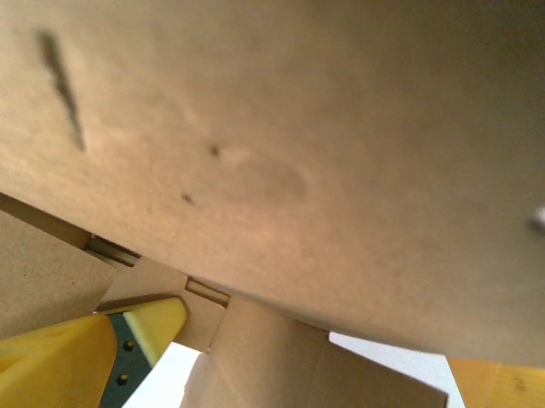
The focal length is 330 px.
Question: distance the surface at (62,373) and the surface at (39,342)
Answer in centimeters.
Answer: Somewhere around 1 cm.

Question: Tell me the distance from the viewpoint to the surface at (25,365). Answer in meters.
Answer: The surface at (25,365) sits about 0.07 m away.

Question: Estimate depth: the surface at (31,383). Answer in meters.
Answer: Maybe 0.06 m.

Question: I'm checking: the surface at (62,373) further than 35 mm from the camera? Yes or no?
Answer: yes

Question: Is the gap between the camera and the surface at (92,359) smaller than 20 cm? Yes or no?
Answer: yes

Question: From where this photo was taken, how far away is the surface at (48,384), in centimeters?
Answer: 7 cm, roughly.

